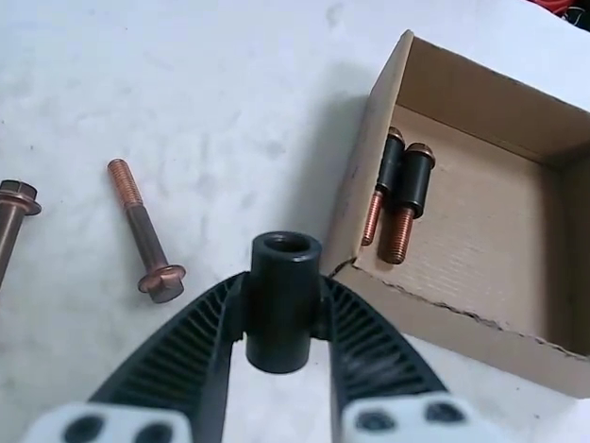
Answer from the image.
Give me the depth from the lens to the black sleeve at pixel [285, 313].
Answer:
11.7 cm
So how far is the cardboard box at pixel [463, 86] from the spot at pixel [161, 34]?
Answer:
19.4 cm
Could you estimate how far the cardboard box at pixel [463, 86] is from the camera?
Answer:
25.7 cm
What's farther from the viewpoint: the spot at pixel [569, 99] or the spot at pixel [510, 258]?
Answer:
the spot at pixel [569, 99]
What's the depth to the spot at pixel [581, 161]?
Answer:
27.8 cm
